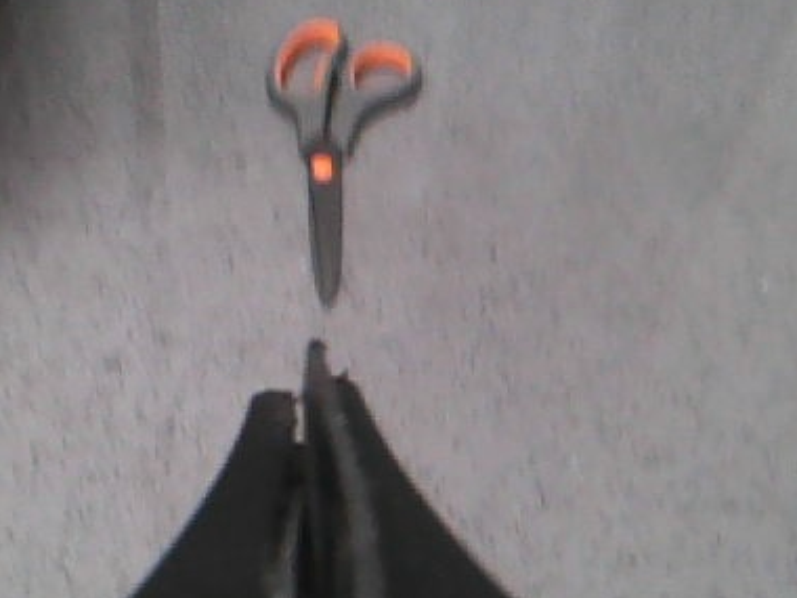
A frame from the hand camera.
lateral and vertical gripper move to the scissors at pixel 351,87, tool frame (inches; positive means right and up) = [1.0, -2.6]
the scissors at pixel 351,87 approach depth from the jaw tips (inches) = 15.9
